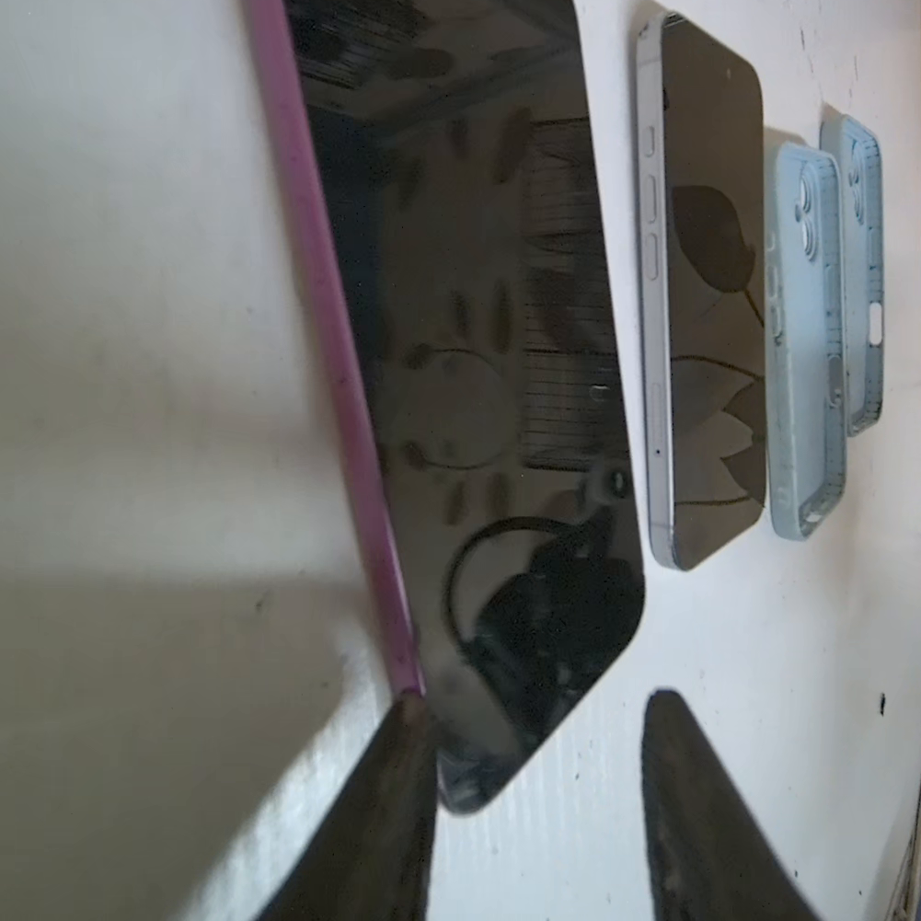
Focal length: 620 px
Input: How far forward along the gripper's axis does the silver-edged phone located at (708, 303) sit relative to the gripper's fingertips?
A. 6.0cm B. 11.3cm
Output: B
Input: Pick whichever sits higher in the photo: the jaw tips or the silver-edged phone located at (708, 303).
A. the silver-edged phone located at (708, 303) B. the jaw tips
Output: A
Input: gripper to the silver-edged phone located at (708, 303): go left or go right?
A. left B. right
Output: B
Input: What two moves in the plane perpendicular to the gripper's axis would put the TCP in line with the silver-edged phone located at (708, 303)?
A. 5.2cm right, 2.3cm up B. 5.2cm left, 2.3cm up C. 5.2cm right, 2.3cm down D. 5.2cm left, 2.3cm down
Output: A
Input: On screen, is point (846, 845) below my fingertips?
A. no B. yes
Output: B
